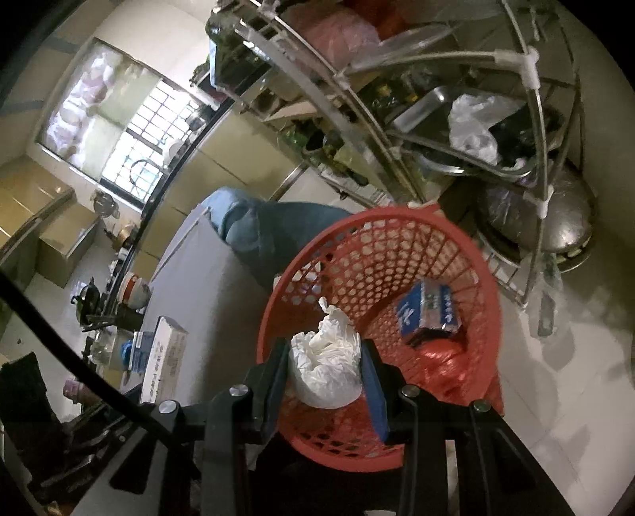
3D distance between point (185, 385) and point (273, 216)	30.6 centimetres.
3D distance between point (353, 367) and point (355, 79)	41.2 centimetres.
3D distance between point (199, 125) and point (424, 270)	195.1 centimetres.
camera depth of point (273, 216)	41.6 centimetres.
